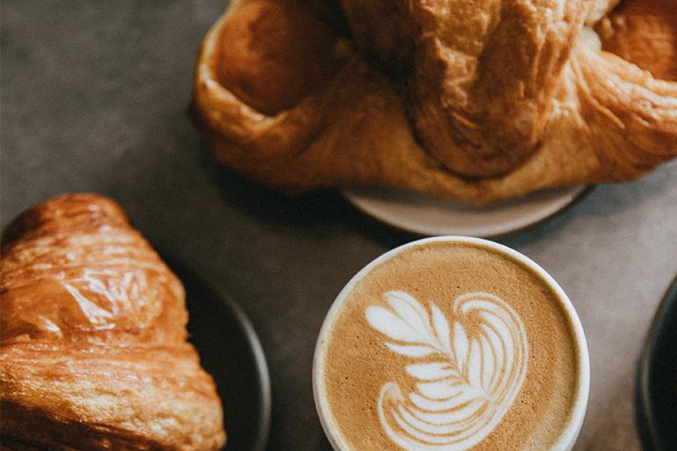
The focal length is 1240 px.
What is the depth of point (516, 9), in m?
0.412
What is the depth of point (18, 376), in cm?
40.2
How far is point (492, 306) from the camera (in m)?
0.394
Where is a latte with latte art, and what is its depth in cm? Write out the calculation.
Location: (447, 370)
Edge pixels: (326, 428), (571, 312)
Size in the image = √((571 - 326)² + (428 - 312)²) = 271 px
Actual size ≈ 8.5 cm
Distance from the camera = focal length × actual size / size in the image = 1240 × 8.5 / 271 = 38.9 cm
